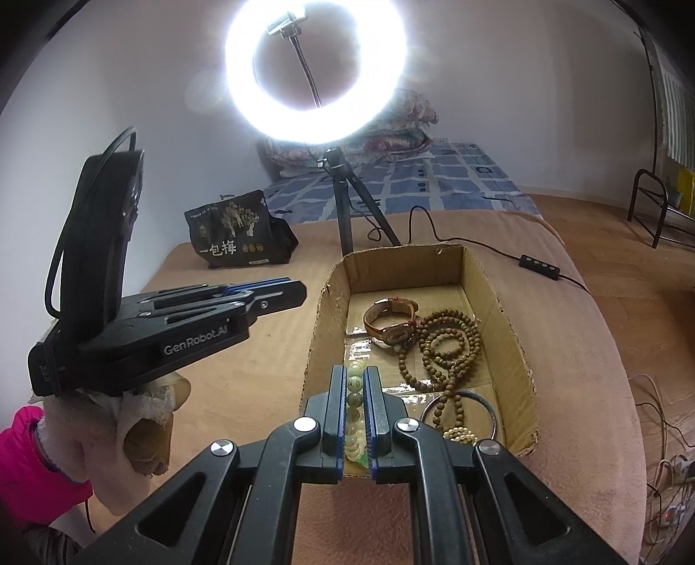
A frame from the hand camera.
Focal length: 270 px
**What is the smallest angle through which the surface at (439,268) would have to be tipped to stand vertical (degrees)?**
Approx. 6°.

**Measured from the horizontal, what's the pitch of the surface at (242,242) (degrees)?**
Approx. 74°.

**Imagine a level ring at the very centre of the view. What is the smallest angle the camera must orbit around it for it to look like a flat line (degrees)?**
Approx. 35°.

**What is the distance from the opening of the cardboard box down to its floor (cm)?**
Approx. 5.8 cm.

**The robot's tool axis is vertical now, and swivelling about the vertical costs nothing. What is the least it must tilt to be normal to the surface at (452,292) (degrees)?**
Approx. 4°.

